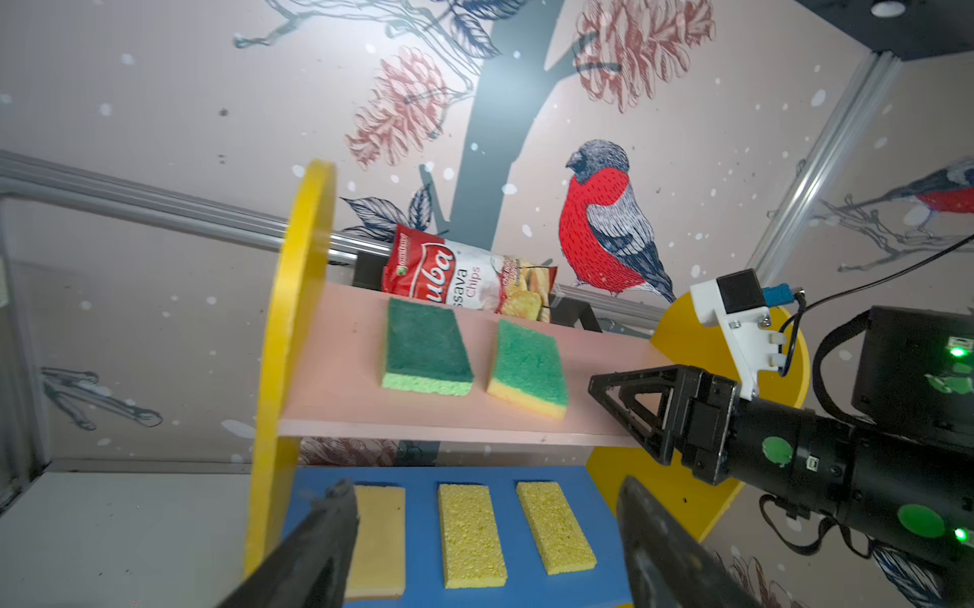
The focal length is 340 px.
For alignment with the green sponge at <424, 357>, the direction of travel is left.
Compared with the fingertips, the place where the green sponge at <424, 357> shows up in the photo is higher.
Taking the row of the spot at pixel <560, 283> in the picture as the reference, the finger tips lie below it.
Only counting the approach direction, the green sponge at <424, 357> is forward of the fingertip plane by 6.6 inches.
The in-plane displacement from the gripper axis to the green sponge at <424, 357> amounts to 1.8 inches to the left and 3.1 inches down.
